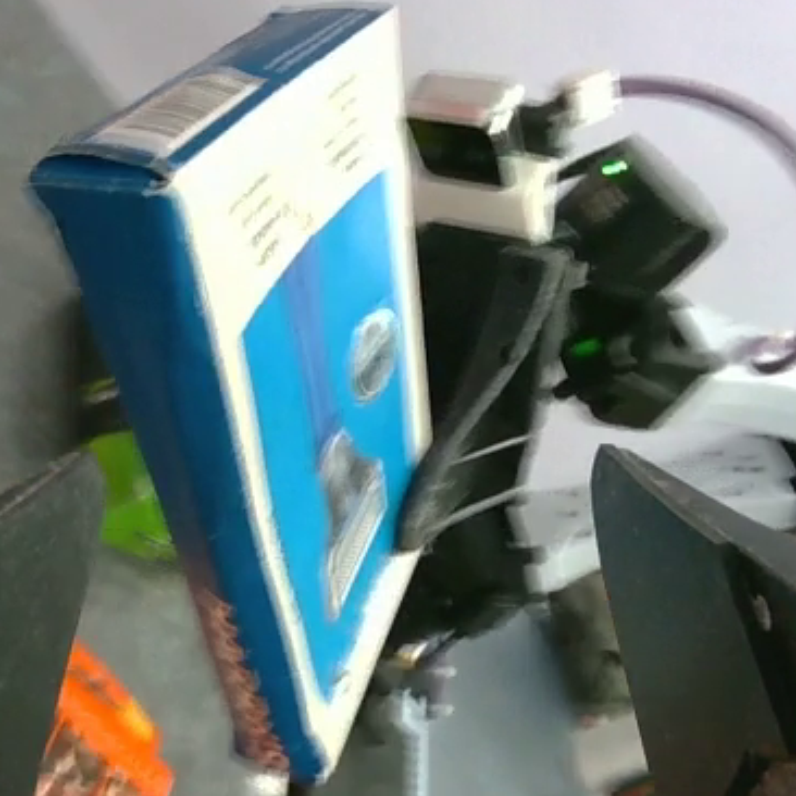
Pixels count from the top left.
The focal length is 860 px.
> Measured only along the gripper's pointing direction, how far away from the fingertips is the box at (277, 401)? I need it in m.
0.038 metres.
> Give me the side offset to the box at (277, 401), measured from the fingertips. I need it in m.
Just about 0.016 metres to the left.
